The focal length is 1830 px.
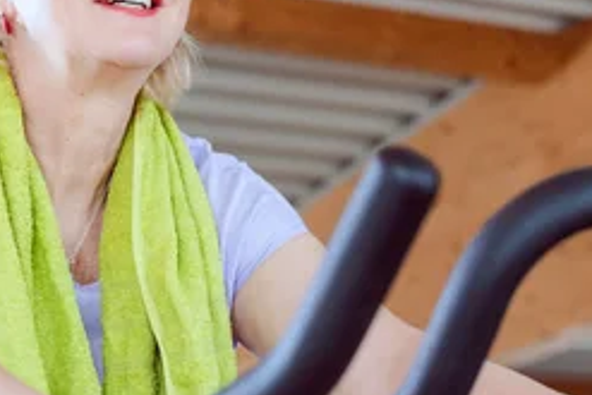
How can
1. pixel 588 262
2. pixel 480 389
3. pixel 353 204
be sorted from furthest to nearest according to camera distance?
pixel 588 262 → pixel 480 389 → pixel 353 204

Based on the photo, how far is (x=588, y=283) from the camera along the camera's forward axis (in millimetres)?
7402

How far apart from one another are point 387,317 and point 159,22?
1.03 ft

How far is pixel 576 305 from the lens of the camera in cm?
746

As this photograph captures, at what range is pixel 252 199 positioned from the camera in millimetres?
1647

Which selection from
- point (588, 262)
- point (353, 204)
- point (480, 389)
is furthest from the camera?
point (588, 262)

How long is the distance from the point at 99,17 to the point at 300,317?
70 centimetres

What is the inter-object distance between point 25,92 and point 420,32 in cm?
549

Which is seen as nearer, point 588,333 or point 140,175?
point 140,175

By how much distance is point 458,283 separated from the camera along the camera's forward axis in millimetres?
852

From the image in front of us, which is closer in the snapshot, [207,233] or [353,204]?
[353,204]

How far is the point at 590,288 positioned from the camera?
738cm

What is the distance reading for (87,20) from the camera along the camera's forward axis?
1490 millimetres

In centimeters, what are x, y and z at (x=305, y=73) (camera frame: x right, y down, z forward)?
(4, -54, 788)

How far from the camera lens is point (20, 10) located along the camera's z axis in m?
1.57

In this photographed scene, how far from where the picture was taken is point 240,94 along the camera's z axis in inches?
312

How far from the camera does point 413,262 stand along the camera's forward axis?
8260 mm

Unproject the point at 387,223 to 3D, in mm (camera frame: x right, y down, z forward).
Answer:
(39, 11, 784)

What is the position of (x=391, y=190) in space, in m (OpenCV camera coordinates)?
(0.04, 0.00, 0.77)

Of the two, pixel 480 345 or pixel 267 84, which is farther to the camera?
pixel 267 84

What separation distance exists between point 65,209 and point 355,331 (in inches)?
31.1

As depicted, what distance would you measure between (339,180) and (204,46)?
170 centimetres

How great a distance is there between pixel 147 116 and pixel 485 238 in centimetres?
81
